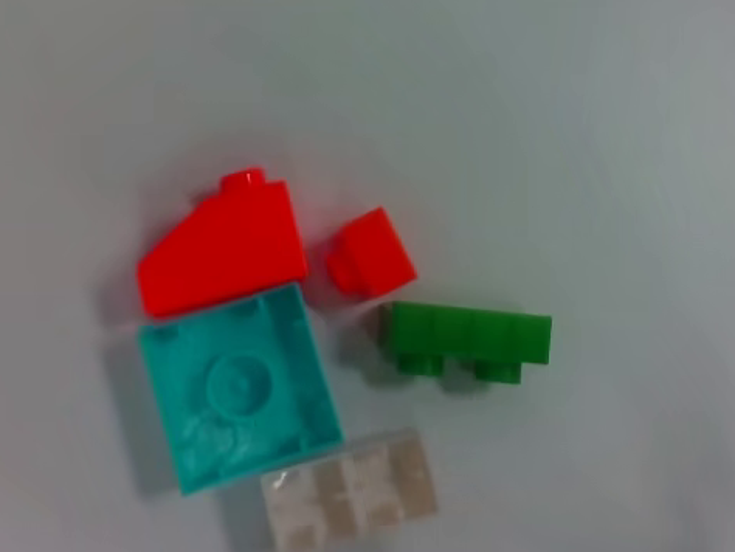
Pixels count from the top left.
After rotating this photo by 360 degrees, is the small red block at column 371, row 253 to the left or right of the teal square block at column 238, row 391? Right
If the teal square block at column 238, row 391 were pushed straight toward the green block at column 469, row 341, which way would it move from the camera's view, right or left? Right
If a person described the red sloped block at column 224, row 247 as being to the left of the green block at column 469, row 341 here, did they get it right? Yes
